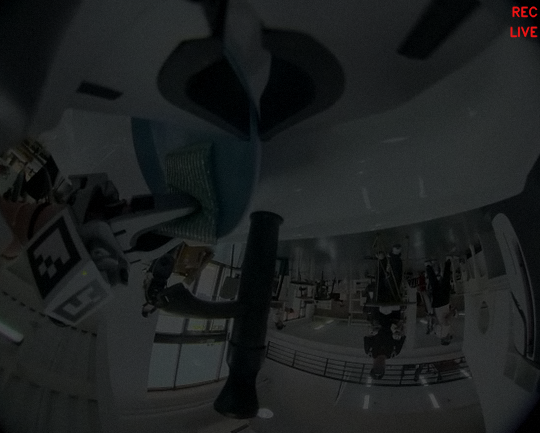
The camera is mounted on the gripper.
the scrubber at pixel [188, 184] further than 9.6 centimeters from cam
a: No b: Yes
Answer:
b: Yes
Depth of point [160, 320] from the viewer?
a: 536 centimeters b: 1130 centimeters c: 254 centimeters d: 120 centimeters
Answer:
c: 254 centimeters
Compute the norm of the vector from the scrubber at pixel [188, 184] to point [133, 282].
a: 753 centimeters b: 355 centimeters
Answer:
b: 355 centimeters
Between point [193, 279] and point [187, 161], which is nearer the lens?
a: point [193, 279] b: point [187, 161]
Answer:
b: point [187, 161]
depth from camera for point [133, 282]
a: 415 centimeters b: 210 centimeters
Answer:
b: 210 centimeters
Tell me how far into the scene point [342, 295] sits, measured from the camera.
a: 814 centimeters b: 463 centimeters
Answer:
b: 463 centimeters
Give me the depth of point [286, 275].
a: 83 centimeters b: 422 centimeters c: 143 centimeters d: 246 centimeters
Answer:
d: 246 centimeters
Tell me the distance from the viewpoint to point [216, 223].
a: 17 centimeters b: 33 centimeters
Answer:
a: 17 centimeters
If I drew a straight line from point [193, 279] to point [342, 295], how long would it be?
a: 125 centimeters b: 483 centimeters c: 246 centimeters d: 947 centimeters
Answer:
b: 483 centimeters
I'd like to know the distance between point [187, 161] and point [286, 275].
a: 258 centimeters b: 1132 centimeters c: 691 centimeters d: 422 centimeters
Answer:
a: 258 centimeters
